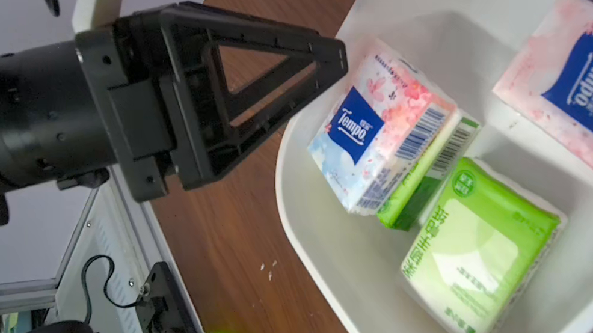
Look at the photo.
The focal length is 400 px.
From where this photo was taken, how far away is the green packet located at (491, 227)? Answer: Depth: 7.4 inches.
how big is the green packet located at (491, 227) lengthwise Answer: My estimate is 2.8 inches.
